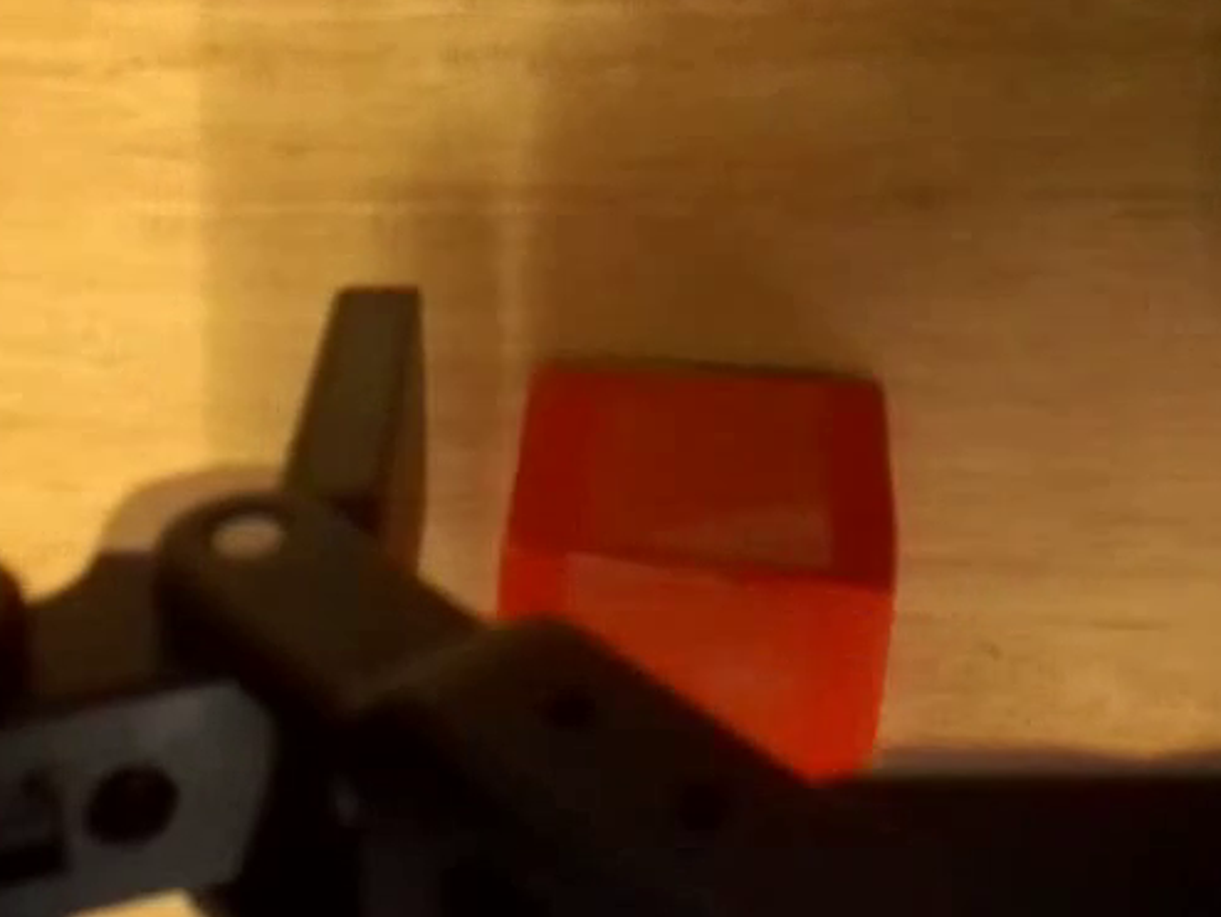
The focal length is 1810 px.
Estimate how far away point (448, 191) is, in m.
0.204
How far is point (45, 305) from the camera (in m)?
0.210
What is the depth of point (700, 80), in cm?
19.8
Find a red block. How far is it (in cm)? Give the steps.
Position in the image: (700, 507)
Edges: (505, 547), (894, 582)
Size in the image = √((894 − 505)² + (582 − 547)²) = 391 px
Real size ≈ 3.9 cm
Distance from the camera = focal length × real size ÷ size in the image = 1810 × 3.9 ÷ 391 = 18.1 cm
